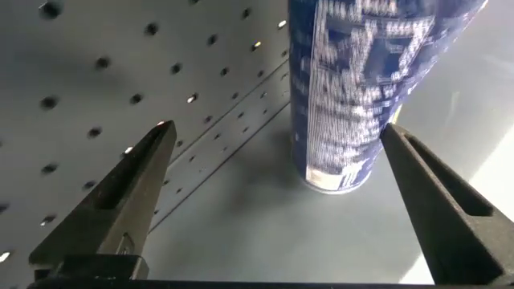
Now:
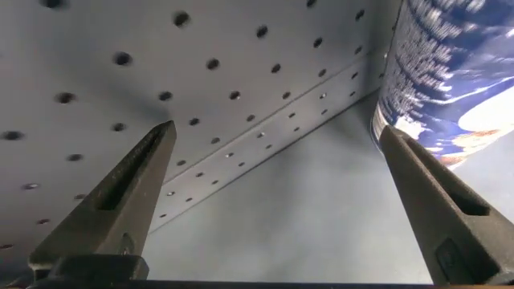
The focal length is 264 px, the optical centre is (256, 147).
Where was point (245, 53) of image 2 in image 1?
[125, 117]
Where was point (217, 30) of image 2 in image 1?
[90, 105]
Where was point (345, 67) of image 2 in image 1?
[229, 110]
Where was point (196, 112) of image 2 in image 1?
[89, 176]
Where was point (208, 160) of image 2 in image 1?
hidden
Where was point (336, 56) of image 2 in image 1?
[216, 104]
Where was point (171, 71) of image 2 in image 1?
[50, 146]
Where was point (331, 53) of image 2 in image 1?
[211, 102]
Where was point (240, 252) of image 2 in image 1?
out of view
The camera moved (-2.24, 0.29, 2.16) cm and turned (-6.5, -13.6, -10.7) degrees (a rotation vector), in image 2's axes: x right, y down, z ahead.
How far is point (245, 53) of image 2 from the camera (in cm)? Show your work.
Same point in image 1: (125, 117)
Lens distortion: small
With the camera's turn undone = (125, 117) rotated by (6.5, 13.6, 10.7) degrees = (204, 73)
Parallax in x = 204 - 245 = -41 px
Pixels from centre = 204 - 256 = -52 px
Depth = (focal length × move right - pixels from centre × move ahead) / parallax = (264 × (-2.24) - (-52) × 2.16) / (-41) = (-591.36 - (-112.32)) / (-41) = -479.04 / (-41) = 11.7 cm
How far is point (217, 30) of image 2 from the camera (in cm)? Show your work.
Same point in image 1: (90, 105)
Lens distortion: small
With the camera's turn undone = (90, 105) rotated by (6.5, 13.6, 10.7) degrees = (176, 57)
Parallax in x = 176 - 217 = -41 px
Pixels from centre = 176 - 256 = -80 px
Depth = (focal length × move right - pixels from centre × move ahead) / parallax = (264 × (-2.24) - (-80) × 2.16) / (-41) = (-591.36 - (-172.8)) / (-41) = -418.56 / (-41) = 10.2 cm
